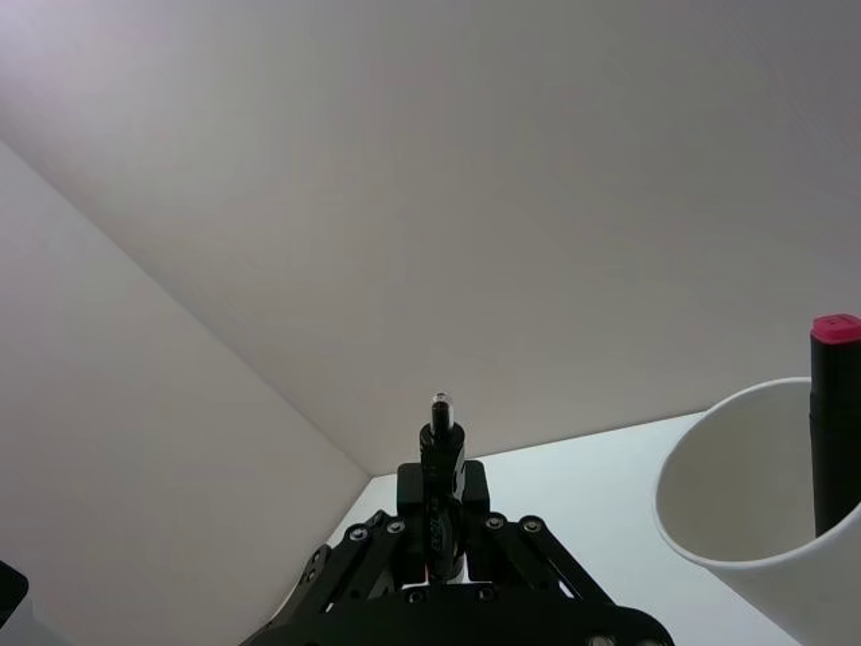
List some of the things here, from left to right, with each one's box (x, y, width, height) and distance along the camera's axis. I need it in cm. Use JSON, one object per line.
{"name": "white cup", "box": [654, 378, 207, 268], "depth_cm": 23.1}
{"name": "black marker", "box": [810, 315, 51, 221], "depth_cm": 16.8}

